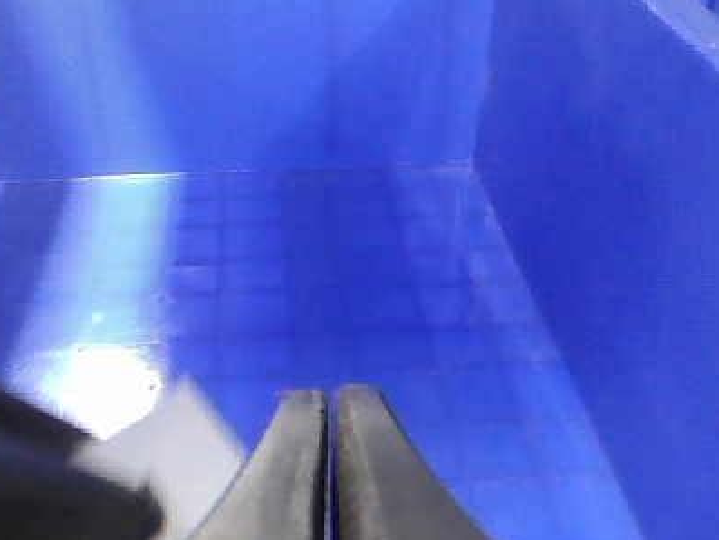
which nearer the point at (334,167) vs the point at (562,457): the point at (562,457)
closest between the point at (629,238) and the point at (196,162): the point at (629,238)
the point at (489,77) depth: 503 millimeters
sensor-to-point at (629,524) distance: 329 millimeters
